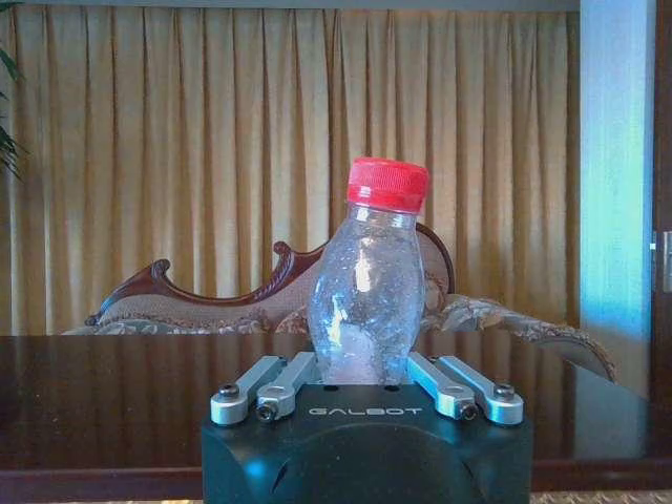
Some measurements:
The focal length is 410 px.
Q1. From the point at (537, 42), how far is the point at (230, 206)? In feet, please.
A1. 7.1 ft

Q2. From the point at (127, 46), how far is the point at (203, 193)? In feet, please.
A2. 3.2 ft

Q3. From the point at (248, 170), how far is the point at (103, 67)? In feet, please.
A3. 3.4 ft

